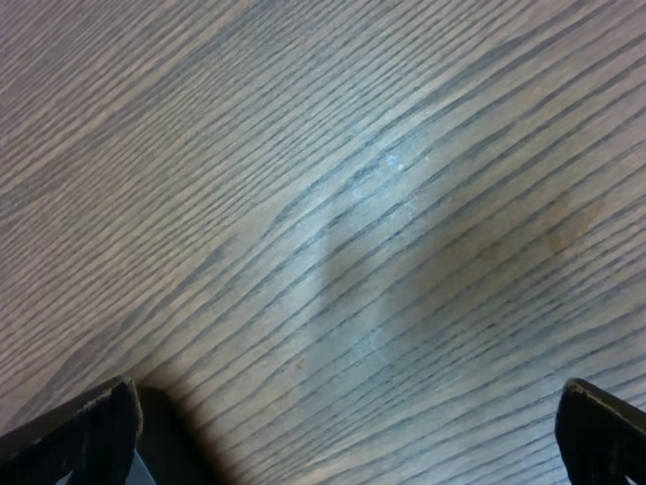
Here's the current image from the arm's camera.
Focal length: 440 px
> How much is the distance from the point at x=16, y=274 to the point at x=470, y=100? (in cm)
Approximately 26.3 cm
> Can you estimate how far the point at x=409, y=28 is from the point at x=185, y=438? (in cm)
Approximately 23.5 cm
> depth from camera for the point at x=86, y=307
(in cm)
Approximately 24.9 cm
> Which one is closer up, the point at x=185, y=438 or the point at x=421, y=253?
The point at x=421, y=253
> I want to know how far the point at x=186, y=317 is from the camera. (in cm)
Approximately 23.5 cm
